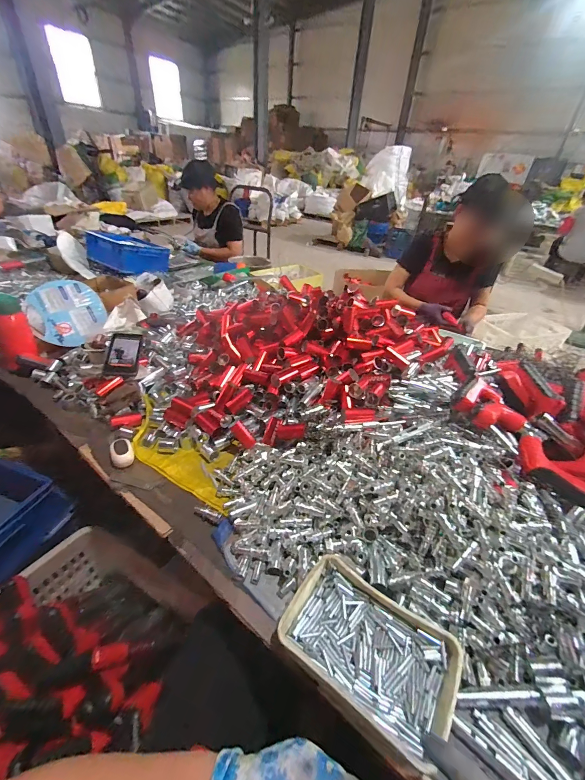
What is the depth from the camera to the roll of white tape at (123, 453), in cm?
65.1
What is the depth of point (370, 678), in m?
0.397
